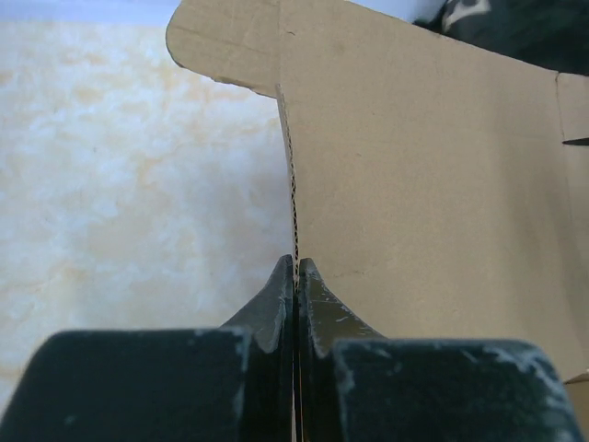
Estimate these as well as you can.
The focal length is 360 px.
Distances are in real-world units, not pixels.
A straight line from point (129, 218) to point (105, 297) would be 6.9 centimeters long.
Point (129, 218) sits 30.0 centimeters from the camera.
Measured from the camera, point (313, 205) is 18.7 centimeters away.
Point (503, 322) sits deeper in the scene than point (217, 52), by 8.0 centimeters.
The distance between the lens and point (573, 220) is 29.4 centimeters.
